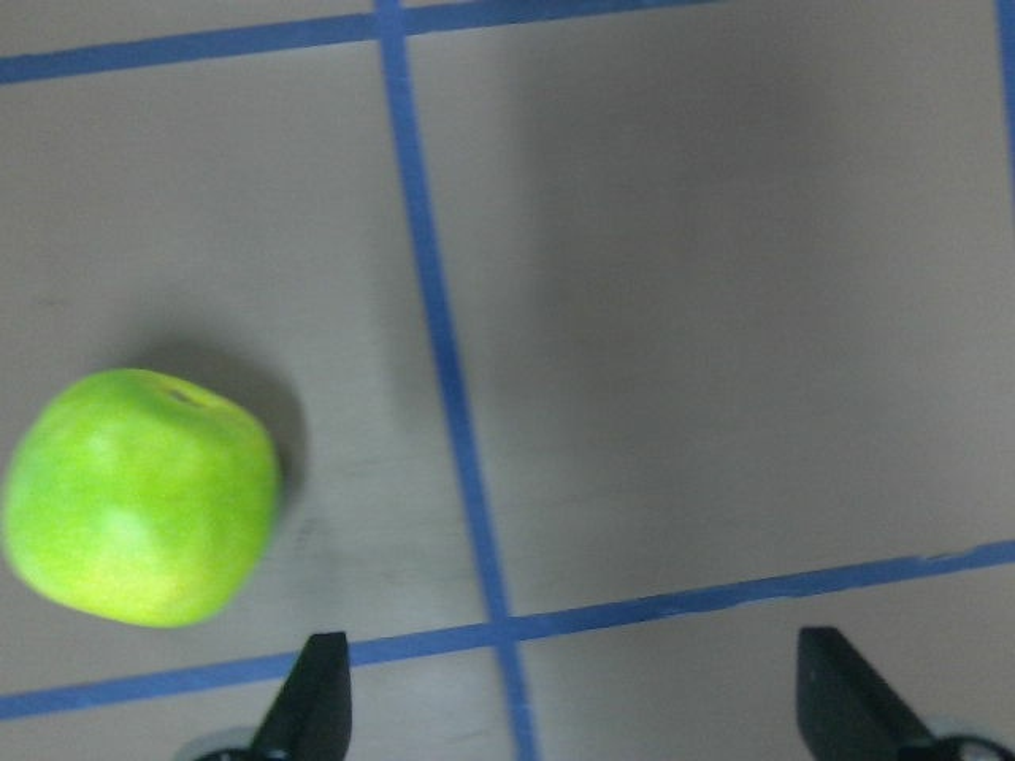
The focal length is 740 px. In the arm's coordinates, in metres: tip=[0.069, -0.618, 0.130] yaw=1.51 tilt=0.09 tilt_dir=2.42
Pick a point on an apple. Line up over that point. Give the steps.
Apple: pixel (143, 484)
Spot straight below the gripper: (527, 512)
Offset right in the picture ≈ -0.118 m
Offset up in the picture ≈ 0.028 m
Picture right, in the arm's axes = (cos(yaw), sin(yaw)) = (cos(1.51), sin(1.51)) = (0.061, 0.998)
Picture up, in the arm's axes = (-sin(yaw), cos(yaw)) = (-0.998, 0.061)
Move = offset right × picture right + offset up × picture up = -0.118 × (0.061, 0.998) + 0.028 × (-0.998, 0.061) = (-0.035, -0.116) m
New position = tip + move = (0.069, -0.618) + (-0.035, -0.116) = (0.034, -0.734) m
Distance to move = √((-0.035)² + (-0.116)²) = 0.121 m
Already lined up (within 0.02 m)? 0.121 ≥ 0.02, so no
